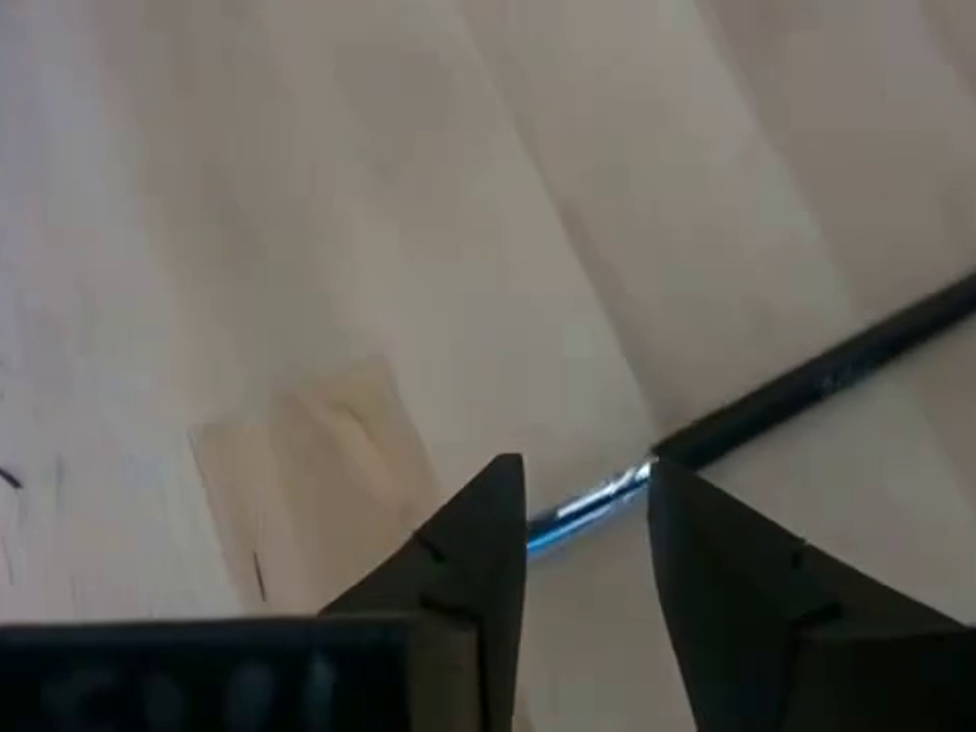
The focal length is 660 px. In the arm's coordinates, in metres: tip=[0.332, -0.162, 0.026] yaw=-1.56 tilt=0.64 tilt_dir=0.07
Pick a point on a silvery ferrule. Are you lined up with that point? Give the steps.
Silvery ferrule: at (588, 505)
Where the gripper would land, going straight down: (591, 497)
Offset right in the image ≈ 0.000 m
Offset up in the image ≈ -0.001 m
Image right, in the arm's axes = (cos(yaw), sin(yaw)) = (cos(-1.56), sin(-1.56)) = (0.011, -1.000)
Image up, in the arm's axes = (-sin(yaw), cos(yaw)) = (1.000, 0.011)
Move = offset right · image right + offset up · image up = 0.000 · (0.011, -1.000) + (-0.001) · (1.000, 0.011) = (-0.001, 0.000) m
Target = tip + move = (0.332, -0.162) + (-0.001, 0.000) = (0.331, -0.162) m
Length of the move = √((-0.001)² + 0.000²) = 0.001 m
Lined up (within 0.02 m)? 0.001 < 0.02, so yes
